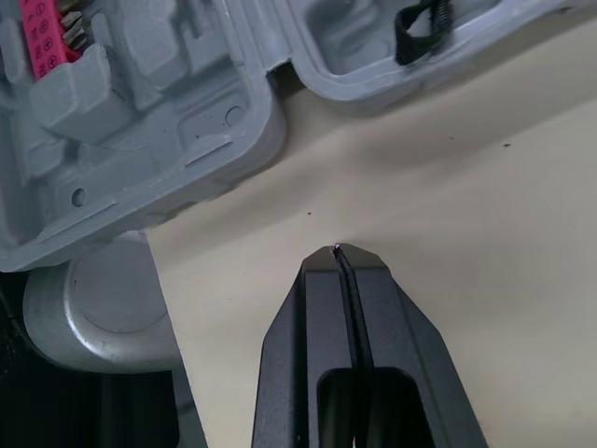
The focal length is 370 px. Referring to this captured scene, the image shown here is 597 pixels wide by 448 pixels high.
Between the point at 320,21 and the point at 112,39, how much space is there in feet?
0.258

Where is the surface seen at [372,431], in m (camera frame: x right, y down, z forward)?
(0.013, 0.035, 0.062)

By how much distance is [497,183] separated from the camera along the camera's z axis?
4.02 inches

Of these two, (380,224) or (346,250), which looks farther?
(380,224)

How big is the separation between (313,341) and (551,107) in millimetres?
94

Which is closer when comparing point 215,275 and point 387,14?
point 387,14

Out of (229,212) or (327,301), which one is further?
(229,212)

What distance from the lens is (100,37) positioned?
0.131 meters

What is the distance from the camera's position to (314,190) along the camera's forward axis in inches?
4.59

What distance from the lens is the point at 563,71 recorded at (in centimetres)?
9.9

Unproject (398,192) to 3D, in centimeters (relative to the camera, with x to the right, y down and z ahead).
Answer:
(3.0, -1.0, 11.1)

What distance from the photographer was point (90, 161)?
0.452 feet

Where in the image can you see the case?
(187, 140)

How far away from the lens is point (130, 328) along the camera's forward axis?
0.237 m

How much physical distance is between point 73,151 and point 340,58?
0.339 ft

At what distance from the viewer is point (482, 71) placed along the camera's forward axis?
10.3 centimetres

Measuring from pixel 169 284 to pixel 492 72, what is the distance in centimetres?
12.6

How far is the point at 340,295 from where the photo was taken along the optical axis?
0.227 ft
